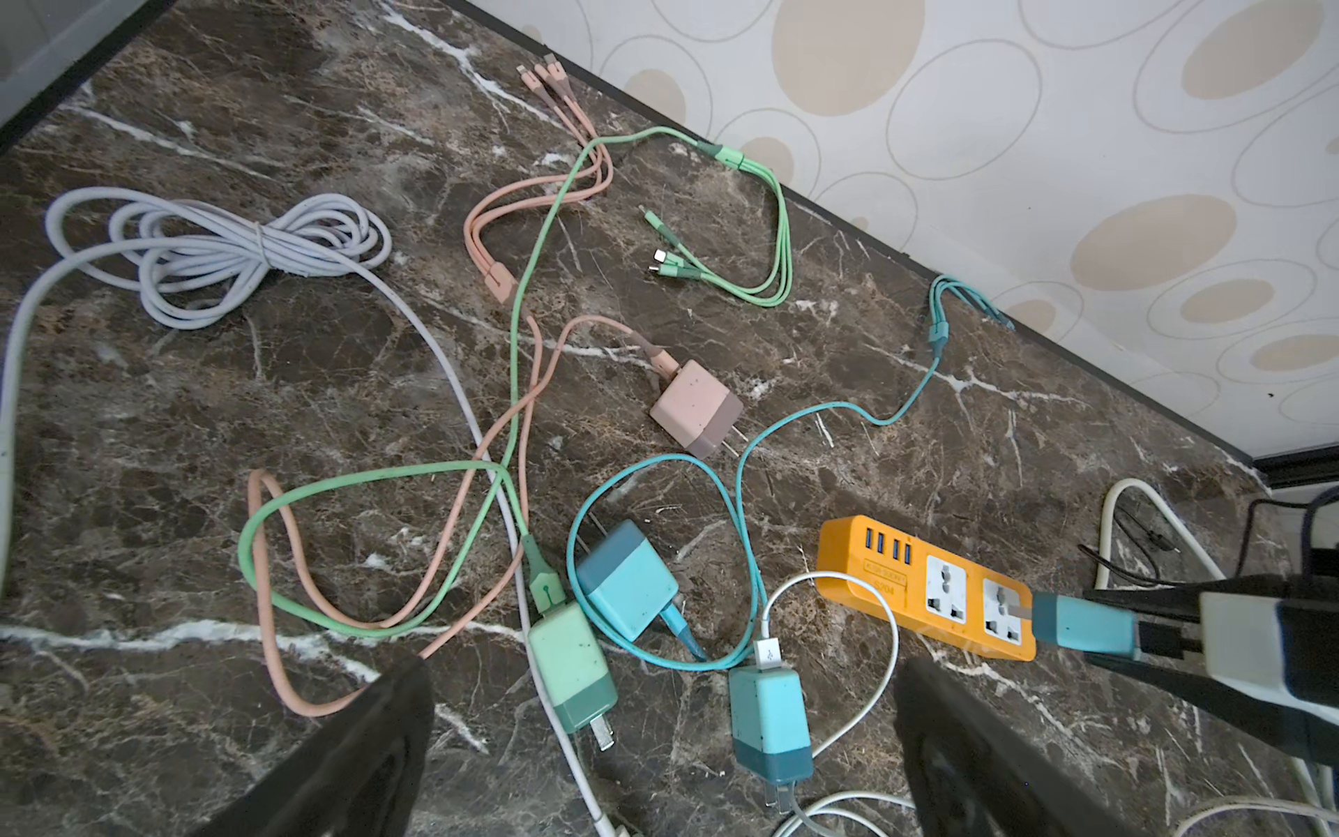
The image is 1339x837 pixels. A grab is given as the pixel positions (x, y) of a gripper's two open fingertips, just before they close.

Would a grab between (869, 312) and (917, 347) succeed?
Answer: No

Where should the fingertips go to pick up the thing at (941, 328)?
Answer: [[910, 308], [945, 384]]

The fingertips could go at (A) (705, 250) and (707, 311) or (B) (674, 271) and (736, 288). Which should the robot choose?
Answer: A

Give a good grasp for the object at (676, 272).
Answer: [[680, 303], [700, 256]]

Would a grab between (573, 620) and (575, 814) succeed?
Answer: No

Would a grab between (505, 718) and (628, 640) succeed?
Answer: Yes

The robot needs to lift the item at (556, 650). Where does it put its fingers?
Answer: [[520, 705], [614, 647]]

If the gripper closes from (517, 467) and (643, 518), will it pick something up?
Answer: No

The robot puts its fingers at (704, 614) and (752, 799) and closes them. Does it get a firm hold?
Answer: Yes

